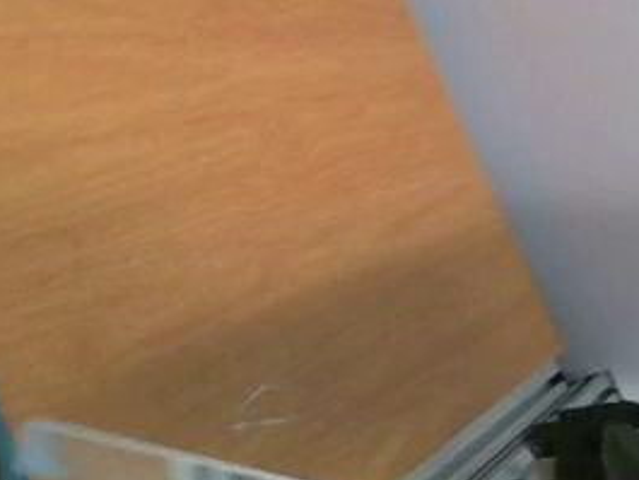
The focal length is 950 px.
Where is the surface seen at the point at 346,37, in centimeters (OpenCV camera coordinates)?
(2.1, -15.8, 72.5)

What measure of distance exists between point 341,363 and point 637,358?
351 millimetres

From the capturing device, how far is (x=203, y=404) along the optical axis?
492 mm

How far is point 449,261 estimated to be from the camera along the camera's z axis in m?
0.722

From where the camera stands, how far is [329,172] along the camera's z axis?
2.118 ft

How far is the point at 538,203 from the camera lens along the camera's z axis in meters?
0.836

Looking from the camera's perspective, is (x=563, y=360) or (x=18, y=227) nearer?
(x=18, y=227)

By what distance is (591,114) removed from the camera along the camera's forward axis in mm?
796

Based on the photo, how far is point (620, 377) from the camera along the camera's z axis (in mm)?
835

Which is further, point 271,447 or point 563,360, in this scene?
point 563,360

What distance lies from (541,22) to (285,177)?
0.323 meters

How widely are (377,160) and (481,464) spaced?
0.223m

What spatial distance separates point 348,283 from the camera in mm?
618

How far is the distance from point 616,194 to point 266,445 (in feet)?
1.388

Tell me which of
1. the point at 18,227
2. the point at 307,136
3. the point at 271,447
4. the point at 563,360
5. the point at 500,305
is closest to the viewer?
the point at 18,227

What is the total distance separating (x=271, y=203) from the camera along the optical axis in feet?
1.926

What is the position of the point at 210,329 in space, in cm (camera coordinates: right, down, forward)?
(-5.8, 4.7, 51.4)

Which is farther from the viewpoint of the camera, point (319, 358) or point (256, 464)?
point (319, 358)

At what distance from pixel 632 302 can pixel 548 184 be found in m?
0.121

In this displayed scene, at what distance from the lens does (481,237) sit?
0.772 m

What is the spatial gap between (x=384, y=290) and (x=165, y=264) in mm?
191

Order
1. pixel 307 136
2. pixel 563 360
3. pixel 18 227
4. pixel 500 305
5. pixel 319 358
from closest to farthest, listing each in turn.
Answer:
pixel 18 227
pixel 319 358
pixel 307 136
pixel 500 305
pixel 563 360

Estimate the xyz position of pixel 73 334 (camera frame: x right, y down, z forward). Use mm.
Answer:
(-116, 44, 446)
